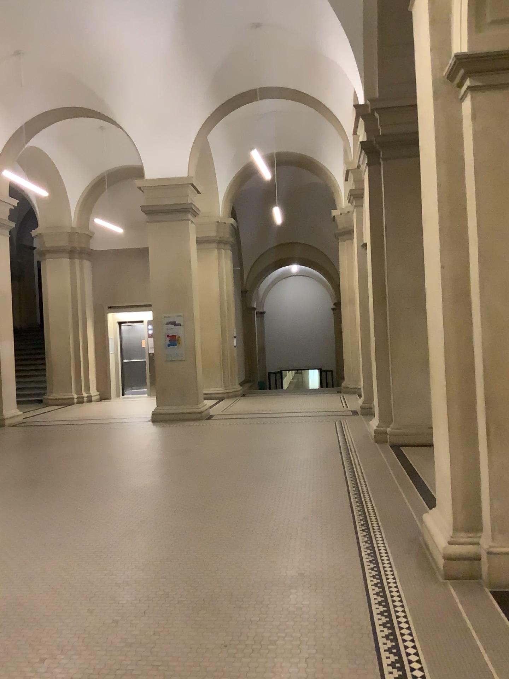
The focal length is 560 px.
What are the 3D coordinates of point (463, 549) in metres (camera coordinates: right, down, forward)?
(1.32, 1.36, 3.53)

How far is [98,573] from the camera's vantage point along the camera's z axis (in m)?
3.80

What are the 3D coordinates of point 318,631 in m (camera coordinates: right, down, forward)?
(0.34, 1.57, 2.95)

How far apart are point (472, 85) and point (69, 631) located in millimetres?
3929

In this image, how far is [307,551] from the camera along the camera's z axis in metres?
3.99

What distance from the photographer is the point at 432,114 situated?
12.1 ft

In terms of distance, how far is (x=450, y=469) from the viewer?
3627 mm

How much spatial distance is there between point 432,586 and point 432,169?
8.56 feet

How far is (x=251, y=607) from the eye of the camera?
10.6 feet

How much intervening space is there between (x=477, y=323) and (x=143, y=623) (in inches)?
104

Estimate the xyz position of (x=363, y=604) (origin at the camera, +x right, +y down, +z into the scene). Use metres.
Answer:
(0.62, 1.55, 3.19)

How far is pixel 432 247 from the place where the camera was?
12.1 feet

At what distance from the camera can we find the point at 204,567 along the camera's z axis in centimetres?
381

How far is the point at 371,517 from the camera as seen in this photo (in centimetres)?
457

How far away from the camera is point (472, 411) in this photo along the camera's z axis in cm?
360
